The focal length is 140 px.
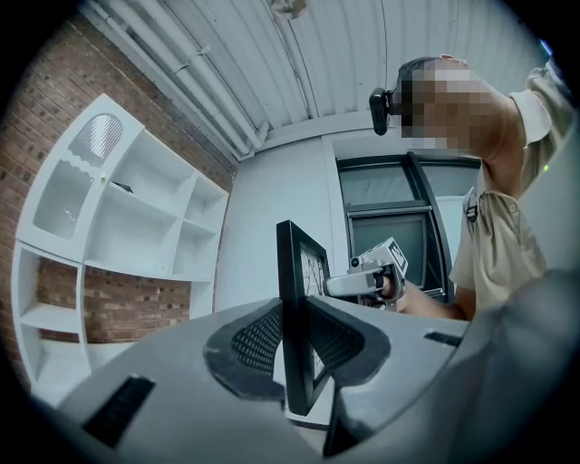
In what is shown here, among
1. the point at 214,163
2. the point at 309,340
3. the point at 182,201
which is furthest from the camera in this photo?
the point at 214,163

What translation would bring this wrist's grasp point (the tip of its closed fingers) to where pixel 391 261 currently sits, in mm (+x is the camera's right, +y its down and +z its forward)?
(156, -3, 84)

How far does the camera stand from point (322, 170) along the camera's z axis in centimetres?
119.4

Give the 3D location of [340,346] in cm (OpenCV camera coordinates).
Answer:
(3.0, 7.1, 6.7)

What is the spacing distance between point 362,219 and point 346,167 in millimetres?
712

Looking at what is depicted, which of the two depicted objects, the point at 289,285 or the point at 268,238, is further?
the point at 268,238

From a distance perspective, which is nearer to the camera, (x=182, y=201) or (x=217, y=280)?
(x=182, y=201)

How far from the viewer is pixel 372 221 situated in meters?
1.23

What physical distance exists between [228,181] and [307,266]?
164.1 cm

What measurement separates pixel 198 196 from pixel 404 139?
6.903 ft

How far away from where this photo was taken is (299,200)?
1169 millimetres

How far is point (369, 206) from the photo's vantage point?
121.4cm

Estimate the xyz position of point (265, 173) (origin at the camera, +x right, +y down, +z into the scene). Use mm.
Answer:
(-293, -625, 1413)

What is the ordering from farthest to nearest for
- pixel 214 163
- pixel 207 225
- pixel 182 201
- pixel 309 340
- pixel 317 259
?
1. pixel 214 163
2. pixel 207 225
3. pixel 182 201
4. pixel 317 259
5. pixel 309 340

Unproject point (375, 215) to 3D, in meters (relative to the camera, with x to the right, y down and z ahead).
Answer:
(0.801, -0.150, 1.194)

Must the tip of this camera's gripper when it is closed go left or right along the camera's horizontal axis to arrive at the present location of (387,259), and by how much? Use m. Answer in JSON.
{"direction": "right", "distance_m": 0.152}

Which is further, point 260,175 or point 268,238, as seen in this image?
point 260,175

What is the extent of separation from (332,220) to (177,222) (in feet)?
3.29

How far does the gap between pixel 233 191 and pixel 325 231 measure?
3.780 feet

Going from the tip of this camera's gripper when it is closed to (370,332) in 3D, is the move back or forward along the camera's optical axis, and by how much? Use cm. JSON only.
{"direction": "back", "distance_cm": 5.7}

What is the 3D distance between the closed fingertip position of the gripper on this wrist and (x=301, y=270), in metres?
0.02

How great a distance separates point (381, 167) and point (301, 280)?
1.89 meters

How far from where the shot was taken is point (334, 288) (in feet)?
0.54

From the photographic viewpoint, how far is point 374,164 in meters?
1.43

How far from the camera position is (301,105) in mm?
1172

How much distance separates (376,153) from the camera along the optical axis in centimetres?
135.0

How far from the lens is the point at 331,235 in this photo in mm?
992
